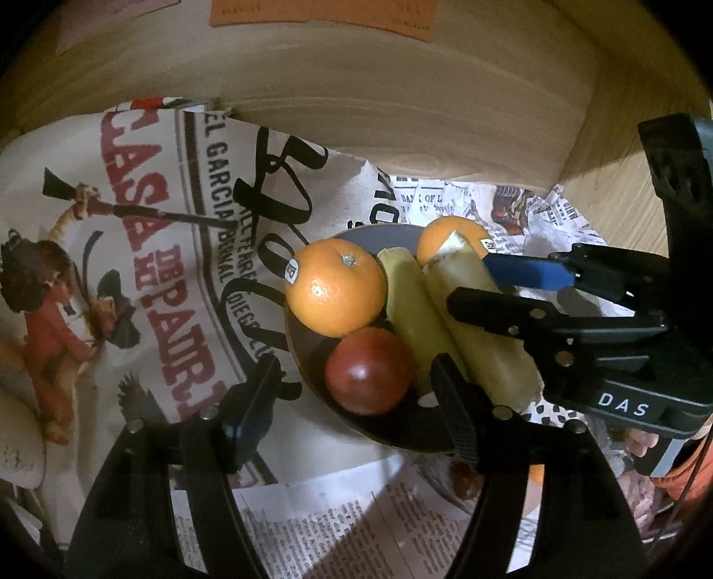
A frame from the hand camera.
In three-dimensional space, how far apart are the curved wooden wall at (401, 103) and the dark plate at (383, 234)? Use centimetres. 14.6 cm
Depth reading at point (307, 174)? Use centimetres. 19.6 cm
closest to cam between the red apple at (369, 371) and the dark plate at (383, 234)? The red apple
Give the depth of point (309, 66) relative to the camera. Use centimetres. 18.4 cm
